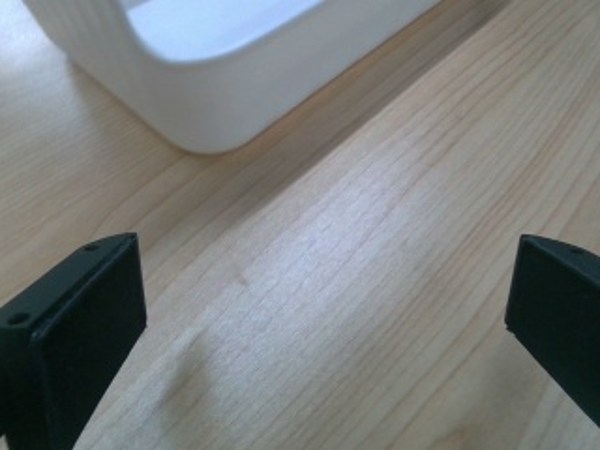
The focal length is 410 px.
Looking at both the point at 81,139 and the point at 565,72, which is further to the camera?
the point at 565,72

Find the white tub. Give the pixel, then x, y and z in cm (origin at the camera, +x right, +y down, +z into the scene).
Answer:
[231,64], at (-2.0, -4.6, 11.6)

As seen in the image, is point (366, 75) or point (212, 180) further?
point (366, 75)

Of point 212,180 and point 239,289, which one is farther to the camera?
point 212,180

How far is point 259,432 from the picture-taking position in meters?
0.11

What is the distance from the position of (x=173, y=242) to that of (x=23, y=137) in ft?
0.29

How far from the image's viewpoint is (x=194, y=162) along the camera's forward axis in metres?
0.16

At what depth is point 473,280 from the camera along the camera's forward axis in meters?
0.14

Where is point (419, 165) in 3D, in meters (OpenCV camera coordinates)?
(0.046, -0.023, 0.160)

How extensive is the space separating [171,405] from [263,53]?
10.7 centimetres

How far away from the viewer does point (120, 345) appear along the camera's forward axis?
0.266ft

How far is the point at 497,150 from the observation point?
0.16 meters

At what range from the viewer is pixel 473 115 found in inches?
6.86

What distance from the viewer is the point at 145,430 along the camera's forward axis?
112mm

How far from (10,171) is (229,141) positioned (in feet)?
0.30

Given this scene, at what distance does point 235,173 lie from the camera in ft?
0.52

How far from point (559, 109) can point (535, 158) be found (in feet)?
0.11

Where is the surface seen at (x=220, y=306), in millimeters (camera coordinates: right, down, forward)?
(-26, 26, 130)
